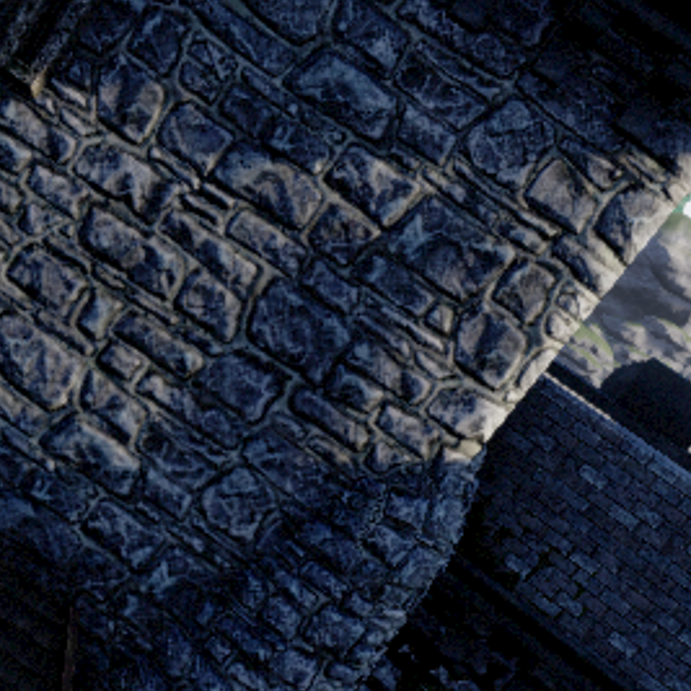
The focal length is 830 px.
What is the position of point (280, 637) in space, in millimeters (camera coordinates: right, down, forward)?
(-811, 3254, 9804)

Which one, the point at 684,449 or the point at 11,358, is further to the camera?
the point at 684,449

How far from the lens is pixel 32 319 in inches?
353

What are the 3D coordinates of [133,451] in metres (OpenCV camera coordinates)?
(-2.48, 1.21, 9.45)

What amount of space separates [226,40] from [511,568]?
296 inches

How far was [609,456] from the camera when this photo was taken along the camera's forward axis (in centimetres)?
1124

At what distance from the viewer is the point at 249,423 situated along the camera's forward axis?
31.0 feet

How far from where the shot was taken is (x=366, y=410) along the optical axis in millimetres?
9505

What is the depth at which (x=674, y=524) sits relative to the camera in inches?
445

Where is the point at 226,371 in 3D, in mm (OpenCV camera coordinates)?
(-1370, 268, 9280)

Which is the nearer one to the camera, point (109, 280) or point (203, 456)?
point (109, 280)

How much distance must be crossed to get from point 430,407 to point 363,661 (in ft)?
10.1

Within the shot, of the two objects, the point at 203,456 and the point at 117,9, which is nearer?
the point at 117,9

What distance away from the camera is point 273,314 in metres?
9.14

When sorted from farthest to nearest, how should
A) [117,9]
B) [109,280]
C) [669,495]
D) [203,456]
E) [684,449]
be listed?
[684,449] > [669,495] > [203,456] > [109,280] > [117,9]

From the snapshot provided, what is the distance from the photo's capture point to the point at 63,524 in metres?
9.63

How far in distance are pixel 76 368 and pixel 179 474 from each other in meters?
1.71

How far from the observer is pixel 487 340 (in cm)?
939

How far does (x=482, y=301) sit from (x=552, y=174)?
4.89 ft

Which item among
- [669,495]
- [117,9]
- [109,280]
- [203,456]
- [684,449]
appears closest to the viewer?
[117,9]

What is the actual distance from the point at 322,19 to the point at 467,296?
10.8ft

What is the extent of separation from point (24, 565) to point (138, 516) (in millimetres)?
1565

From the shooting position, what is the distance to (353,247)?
9007mm
